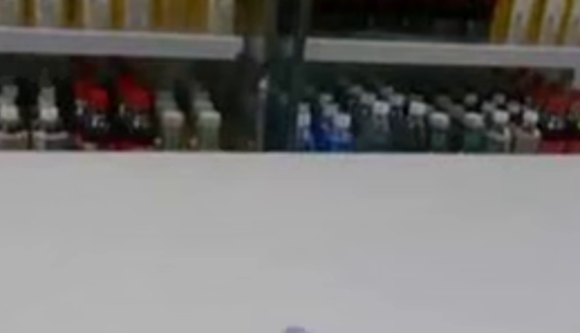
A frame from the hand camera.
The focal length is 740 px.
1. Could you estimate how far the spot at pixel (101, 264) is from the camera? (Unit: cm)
about 38.3 centimeters
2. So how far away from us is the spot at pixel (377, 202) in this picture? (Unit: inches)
about 20.0 inches
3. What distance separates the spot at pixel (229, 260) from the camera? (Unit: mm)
about 407 millimeters
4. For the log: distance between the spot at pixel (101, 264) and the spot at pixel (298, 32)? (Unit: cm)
about 93.3 centimeters
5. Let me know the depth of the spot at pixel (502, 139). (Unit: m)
about 1.569 meters
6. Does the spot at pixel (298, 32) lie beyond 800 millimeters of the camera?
yes
